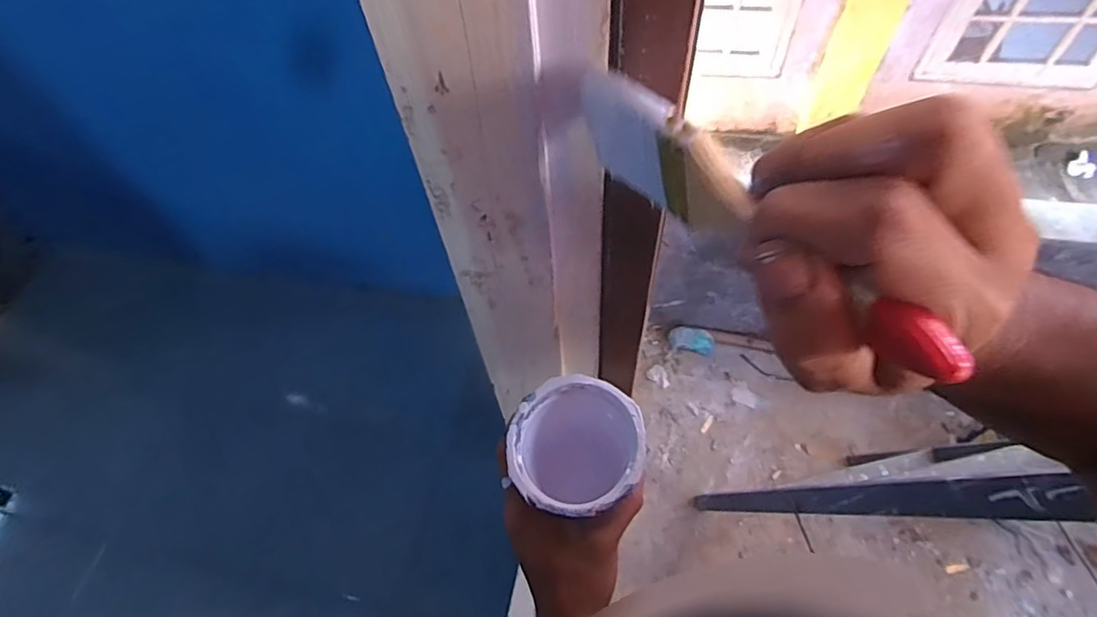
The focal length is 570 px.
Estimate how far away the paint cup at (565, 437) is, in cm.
41.6
